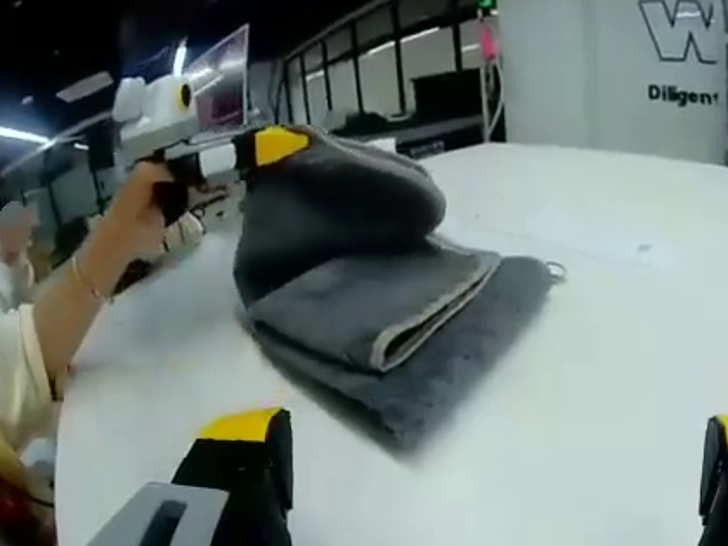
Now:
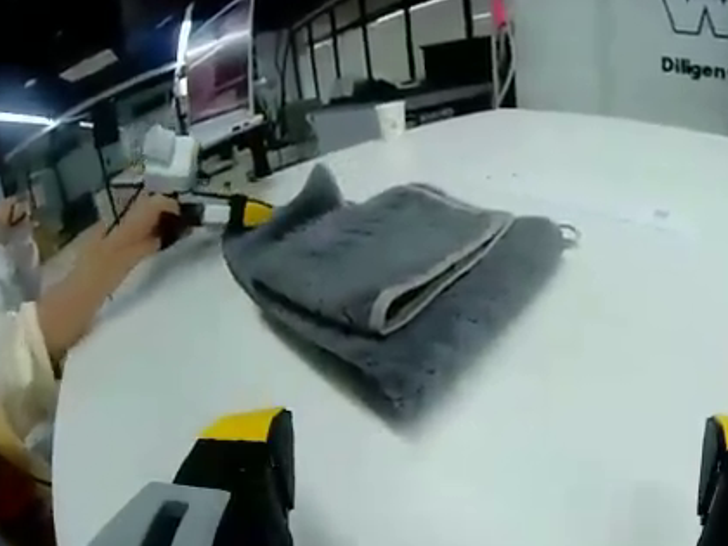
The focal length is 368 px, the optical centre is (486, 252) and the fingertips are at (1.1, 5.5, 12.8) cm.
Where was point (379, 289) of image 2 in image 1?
[378, 329]
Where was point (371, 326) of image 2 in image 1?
[372, 364]
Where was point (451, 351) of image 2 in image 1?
[447, 385]
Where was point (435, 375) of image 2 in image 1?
[433, 408]
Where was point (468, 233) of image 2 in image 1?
[459, 274]
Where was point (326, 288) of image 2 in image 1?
[327, 329]
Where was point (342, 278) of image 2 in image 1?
[341, 319]
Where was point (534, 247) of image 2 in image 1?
[522, 285]
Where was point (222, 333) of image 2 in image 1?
[225, 368]
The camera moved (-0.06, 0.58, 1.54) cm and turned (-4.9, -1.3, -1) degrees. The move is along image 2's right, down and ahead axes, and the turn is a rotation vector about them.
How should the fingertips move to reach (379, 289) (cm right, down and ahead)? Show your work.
Same point in image 1: (378, 329)
Lens distortion: small
Without the rotation = (378, 329) rotated by (4.9, 1.3, 1) degrees = (387, 294)
Shift in x = 387 - 379 = 8 px, too small to triangulate
Estimated depth: about 17.6 cm
Right of the camera: about -5.3 cm
Down from the camera: about 1.8 cm
Offset = (right, down, depth) - fingertips = (-5.3, 1.8, 17.6) - (1.1, 5.5, 12.8) = (-6.4, -3.7, 4.8) cm
Between the fingers? no
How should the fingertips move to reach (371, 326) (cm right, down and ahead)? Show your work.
Same point in image 1: (372, 364)
Lens distortion: too large to triangulate
Estimated depth: about 16.6 cm
Right of the camera: about -5.4 cm
Down from the camera: about 3.6 cm
Offset = (right, down, depth) - fingertips = (-5.4, 3.6, 16.6) - (1.1, 5.5, 12.8) = (-6.5, -1.9, 3.8) cm
Between the fingers? no
